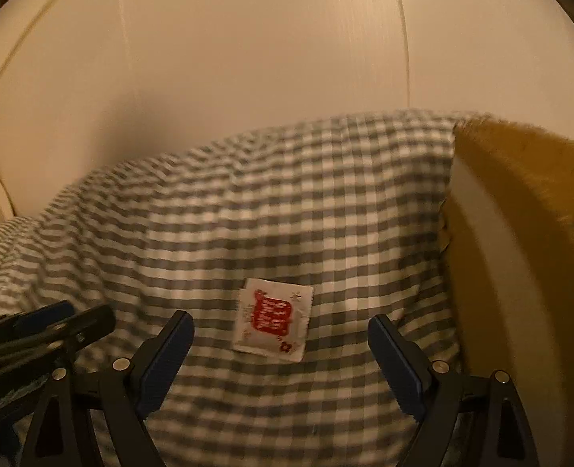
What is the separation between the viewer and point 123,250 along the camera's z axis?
0.724 feet

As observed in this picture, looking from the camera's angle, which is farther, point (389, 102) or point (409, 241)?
point (389, 102)

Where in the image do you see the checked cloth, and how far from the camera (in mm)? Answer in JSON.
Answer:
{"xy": [281, 218], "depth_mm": 217}

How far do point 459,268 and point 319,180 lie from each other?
0.459ft

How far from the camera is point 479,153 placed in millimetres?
96

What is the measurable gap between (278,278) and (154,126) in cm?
30.9

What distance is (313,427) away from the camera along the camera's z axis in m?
0.124

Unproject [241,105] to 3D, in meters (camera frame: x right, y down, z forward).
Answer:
(-0.060, -0.171, 0.293)

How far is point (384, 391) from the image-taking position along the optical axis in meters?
0.134

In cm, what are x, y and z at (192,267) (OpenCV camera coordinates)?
(-8.7, 3.1, 21.6)

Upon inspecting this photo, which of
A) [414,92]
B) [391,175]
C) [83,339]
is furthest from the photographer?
[414,92]

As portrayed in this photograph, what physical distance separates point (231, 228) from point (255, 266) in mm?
43

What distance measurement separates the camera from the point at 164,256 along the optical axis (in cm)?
22.0

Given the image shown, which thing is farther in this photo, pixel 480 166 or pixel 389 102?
pixel 389 102

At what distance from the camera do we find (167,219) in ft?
0.757

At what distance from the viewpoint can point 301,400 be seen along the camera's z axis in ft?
0.468

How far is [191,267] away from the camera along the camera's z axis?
216mm

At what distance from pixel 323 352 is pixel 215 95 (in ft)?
1.066
